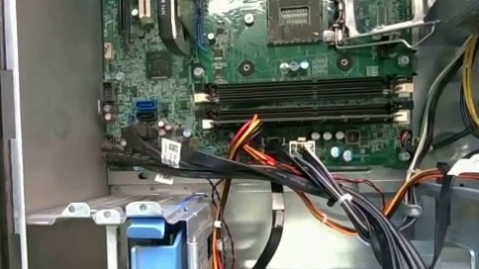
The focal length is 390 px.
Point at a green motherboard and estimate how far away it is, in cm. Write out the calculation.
Pixel: (248, 51)
Edges: (104, 50), (411, 50)
Span in pixels = 411 - 104 = 307 px
Physical span: about 24.1 cm
Depth = focal length * physical span / span in pixels = 390 * 24.1 / 307 = 30.6 cm
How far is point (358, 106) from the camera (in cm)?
29.3
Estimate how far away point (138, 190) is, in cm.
34.4
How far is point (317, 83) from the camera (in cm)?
30.0
